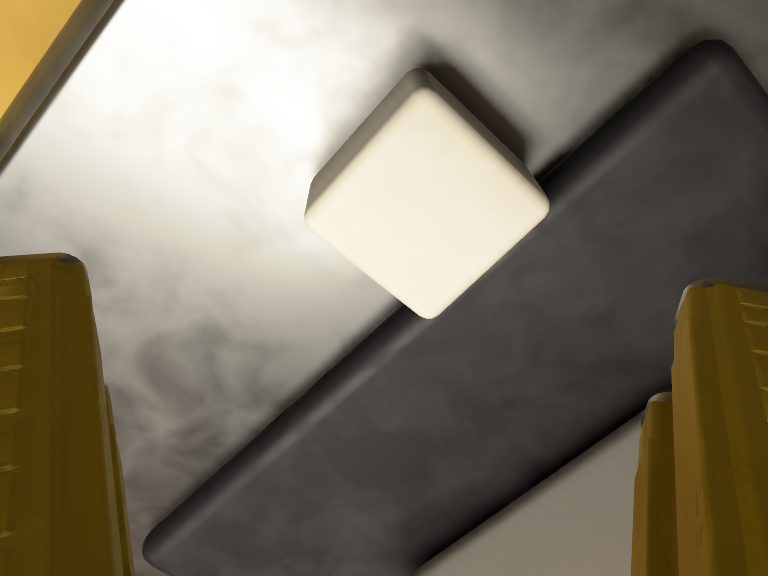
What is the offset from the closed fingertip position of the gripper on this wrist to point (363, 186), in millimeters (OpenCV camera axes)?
(-10, -61, 156)

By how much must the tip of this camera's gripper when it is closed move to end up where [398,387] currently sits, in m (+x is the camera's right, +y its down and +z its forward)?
(0.008, 0.047, 0.251)

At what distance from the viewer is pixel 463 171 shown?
0.300 meters

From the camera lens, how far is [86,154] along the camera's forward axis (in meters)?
0.352

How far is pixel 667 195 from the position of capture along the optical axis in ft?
1.120

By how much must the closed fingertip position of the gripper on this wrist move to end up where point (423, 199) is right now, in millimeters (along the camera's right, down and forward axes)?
(18, -56, 160)

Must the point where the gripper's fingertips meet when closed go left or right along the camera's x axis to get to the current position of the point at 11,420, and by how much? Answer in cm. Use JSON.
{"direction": "left", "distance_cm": 5.0}

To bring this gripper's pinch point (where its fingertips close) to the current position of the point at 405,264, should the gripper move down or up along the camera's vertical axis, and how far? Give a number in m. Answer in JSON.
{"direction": "up", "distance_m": 0.025}

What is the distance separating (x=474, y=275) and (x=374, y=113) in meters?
0.096

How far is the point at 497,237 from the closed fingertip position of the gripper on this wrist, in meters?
0.184

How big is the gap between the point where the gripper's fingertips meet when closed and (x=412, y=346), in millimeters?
238

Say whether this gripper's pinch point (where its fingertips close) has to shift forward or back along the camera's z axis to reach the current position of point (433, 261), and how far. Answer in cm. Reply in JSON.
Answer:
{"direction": "forward", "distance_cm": 17.6}

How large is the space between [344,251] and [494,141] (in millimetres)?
91

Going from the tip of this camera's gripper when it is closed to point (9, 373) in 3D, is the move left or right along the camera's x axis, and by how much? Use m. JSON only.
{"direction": "left", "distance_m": 0.055}

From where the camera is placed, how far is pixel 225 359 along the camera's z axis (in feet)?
1.378

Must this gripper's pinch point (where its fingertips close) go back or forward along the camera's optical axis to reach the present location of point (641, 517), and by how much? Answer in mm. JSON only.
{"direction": "back", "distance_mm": 22}

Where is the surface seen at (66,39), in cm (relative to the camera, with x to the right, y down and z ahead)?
(-17.0, -13.3, 34.7)

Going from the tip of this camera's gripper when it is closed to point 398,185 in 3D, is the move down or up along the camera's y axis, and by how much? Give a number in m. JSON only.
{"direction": "up", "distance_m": 0.062}

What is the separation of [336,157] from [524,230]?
103 mm

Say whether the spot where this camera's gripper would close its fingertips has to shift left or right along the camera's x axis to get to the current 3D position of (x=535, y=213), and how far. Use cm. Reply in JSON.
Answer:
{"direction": "right", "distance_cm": 7.2}
